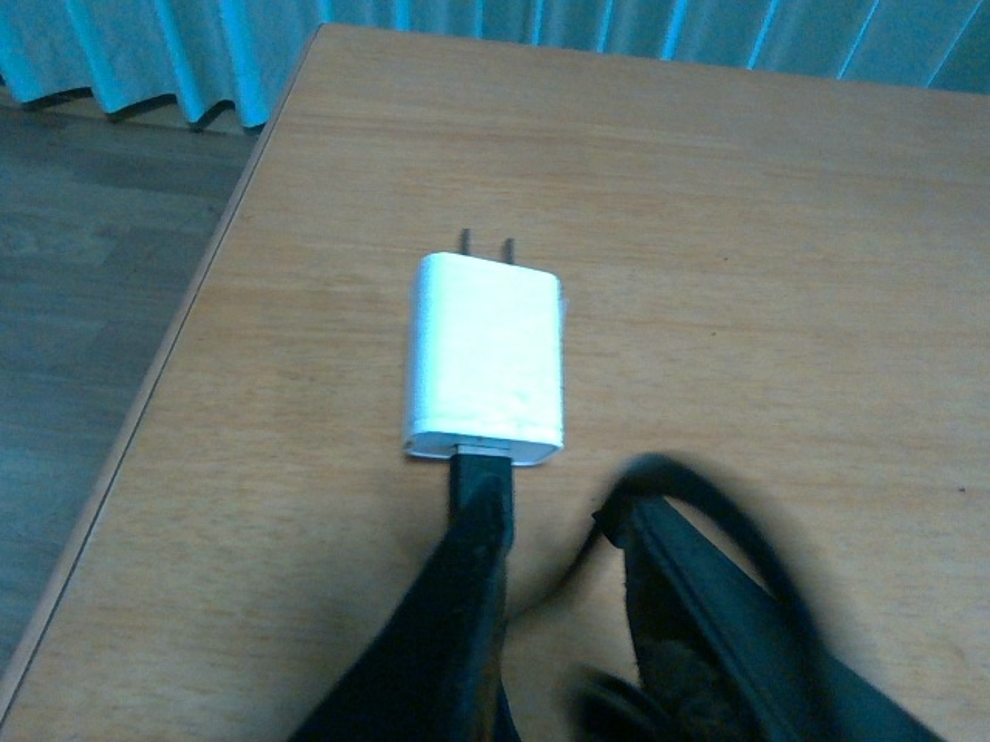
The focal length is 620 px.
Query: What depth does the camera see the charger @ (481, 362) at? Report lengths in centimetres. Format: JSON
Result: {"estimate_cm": 15.7}
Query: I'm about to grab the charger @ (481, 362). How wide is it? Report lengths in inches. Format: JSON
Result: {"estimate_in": 1.6}
